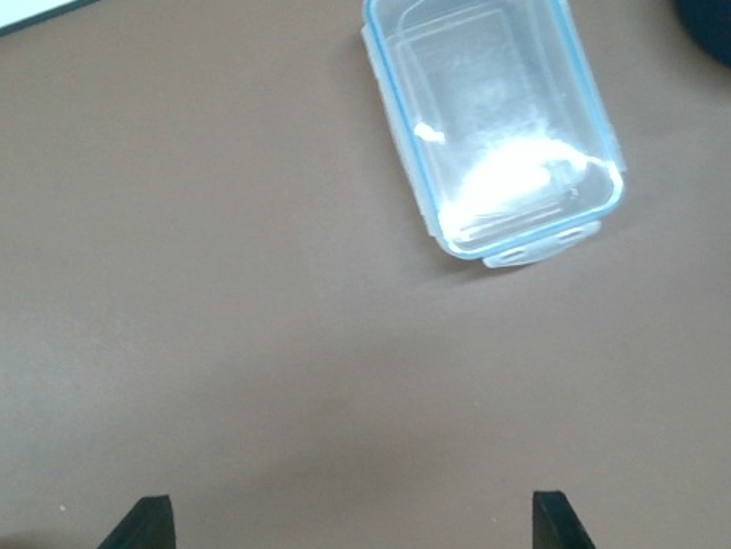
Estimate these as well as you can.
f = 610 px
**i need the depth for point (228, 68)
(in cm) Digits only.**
50

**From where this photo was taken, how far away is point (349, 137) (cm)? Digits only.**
49

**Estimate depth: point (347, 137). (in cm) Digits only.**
49

